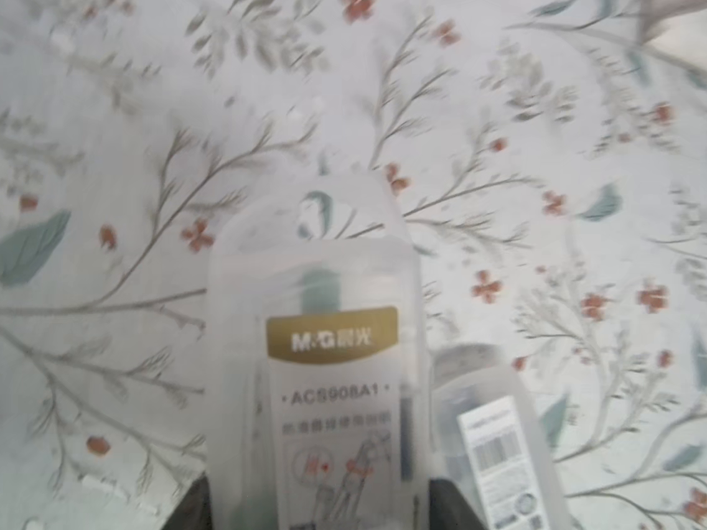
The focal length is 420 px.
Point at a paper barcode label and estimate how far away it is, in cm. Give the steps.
Position in the image: (492, 451)
Opposite edges: (476, 460), (518, 440)
Size in the image = √((518 - 476)² + (460 - 440)²) = 47 px
Real size ≈ 1.9 cm
Distance = focal length × real size / size in the image = 420 × 1.9 / 47 = 17.0 cm
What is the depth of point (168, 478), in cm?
15.0
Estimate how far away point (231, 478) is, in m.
0.083
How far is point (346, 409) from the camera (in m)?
0.080
